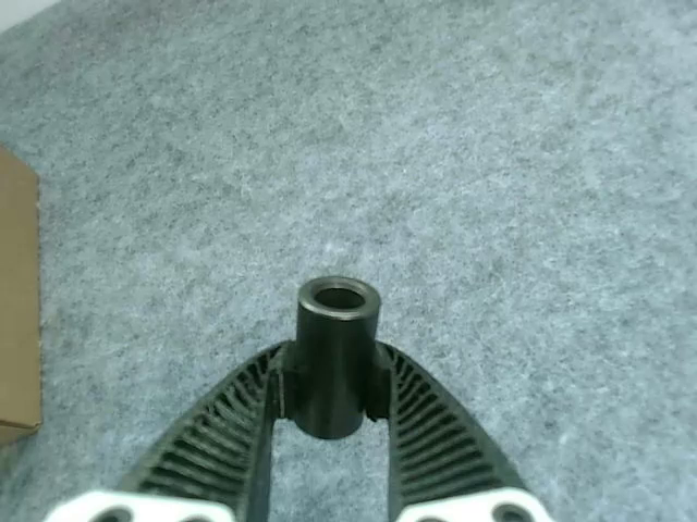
1. Please identify which of point (677,234) and the black sleeve @ (338,317) is nearest the camera.
black sleeve @ (338,317)
2. ok so point (661,129) and point (254,451), which one is further away from the camera in this shot
point (661,129)
3. What's the range from the camera to point (154,361), in centimeters?
20.0
4. Which one is more in the foreground, point (480,501) or point (175,347)?
point (480,501)
5. i need the depth for point (462,396)
[centimeters]
16.3
6. Measure the straight-line distance from the black sleeve @ (338,317) to point (154,361). [centimeters]
13.0
